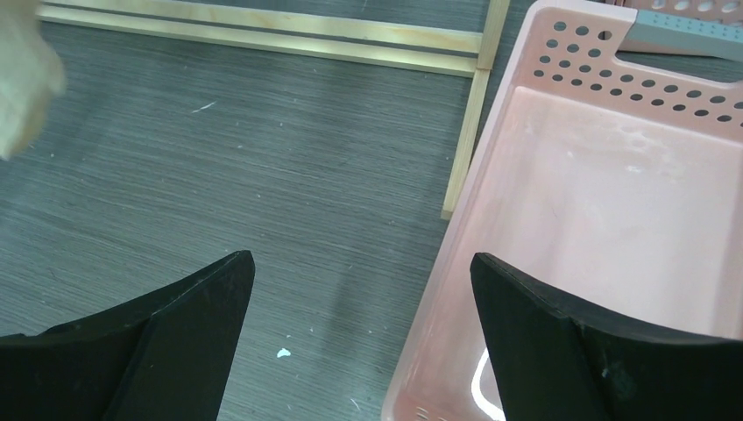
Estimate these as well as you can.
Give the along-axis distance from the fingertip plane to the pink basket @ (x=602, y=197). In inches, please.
4.4in.

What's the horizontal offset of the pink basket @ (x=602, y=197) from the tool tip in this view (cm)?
Right by 18.4cm.

